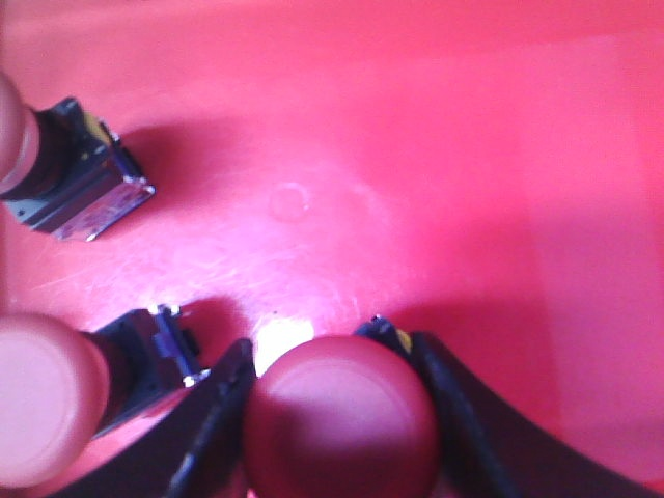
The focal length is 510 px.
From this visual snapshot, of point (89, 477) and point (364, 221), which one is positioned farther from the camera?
point (364, 221)

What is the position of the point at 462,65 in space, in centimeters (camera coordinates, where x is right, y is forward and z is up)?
(5.2, 20.0, 6.6)

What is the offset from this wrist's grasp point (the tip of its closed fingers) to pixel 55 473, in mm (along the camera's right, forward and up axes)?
(-65, 0, -22)

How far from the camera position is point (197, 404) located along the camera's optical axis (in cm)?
8.5

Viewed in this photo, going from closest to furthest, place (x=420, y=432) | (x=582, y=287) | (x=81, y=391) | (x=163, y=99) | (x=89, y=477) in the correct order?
1. (x=89, y=477)
2. (x=420, y=432)
3. (x=81, y=391)
4. (x=582, y=287)
5. (x=163, y=99)

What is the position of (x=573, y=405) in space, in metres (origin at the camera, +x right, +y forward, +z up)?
(0.085, 0.180, -0.059)

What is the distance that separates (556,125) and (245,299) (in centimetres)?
13.5

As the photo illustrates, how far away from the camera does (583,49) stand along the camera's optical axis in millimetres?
196

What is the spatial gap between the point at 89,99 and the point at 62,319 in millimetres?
89

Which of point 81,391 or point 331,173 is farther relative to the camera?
point 331,173

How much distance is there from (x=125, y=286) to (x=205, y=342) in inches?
1.54

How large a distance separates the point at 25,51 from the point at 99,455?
6.55 inches

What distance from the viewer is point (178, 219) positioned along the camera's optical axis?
201 millimetres

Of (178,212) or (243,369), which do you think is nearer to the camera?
(243,369)

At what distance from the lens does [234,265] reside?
19.7 centimetres

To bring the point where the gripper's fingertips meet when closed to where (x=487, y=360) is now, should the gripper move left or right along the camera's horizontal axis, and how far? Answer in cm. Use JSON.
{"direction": "right", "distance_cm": 5.4}

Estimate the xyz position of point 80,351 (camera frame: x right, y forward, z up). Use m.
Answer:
(-0.058, 0.120, -0.027)

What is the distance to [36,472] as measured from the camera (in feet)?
0.376

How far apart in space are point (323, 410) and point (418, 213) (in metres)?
0.117

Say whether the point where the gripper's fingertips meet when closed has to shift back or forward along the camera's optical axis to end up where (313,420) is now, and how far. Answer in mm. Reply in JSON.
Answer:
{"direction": "back", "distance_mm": 28}

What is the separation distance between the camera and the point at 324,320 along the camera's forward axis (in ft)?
0.627

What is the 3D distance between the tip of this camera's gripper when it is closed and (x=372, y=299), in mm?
76

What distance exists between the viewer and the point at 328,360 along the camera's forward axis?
91 millimetres

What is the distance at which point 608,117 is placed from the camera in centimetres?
19.2

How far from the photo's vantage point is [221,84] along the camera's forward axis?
0.207 meters

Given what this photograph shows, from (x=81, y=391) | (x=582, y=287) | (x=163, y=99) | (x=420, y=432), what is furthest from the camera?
(x=163, y=99)

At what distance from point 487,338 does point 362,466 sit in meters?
0.112
